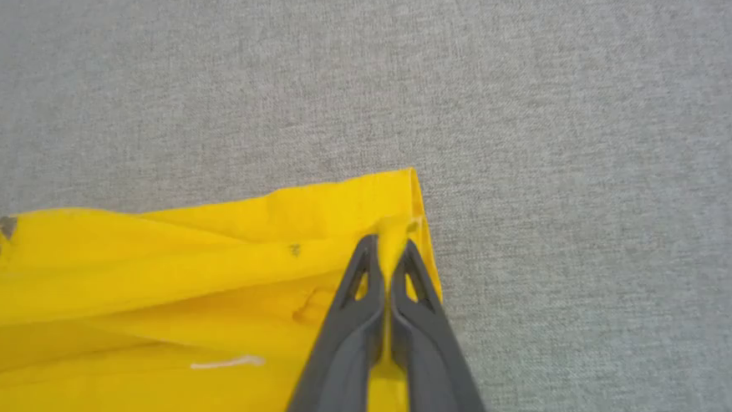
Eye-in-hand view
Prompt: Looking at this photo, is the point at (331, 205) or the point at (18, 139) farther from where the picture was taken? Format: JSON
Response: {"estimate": "point at (18, 139)"}

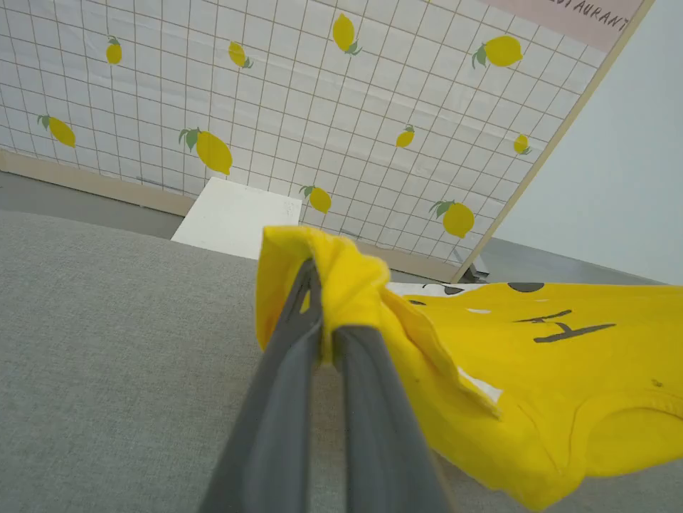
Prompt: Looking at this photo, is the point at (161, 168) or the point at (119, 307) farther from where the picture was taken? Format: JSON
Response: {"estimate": "point at (161, 168)"}

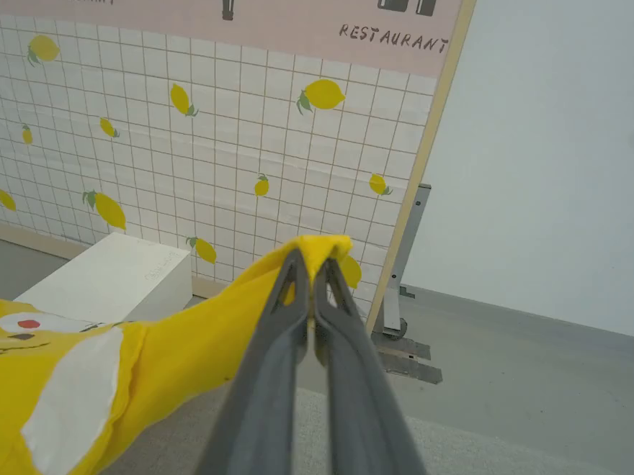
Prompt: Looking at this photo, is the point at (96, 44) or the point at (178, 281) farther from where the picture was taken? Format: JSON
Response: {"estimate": "point at (178, 281)"}

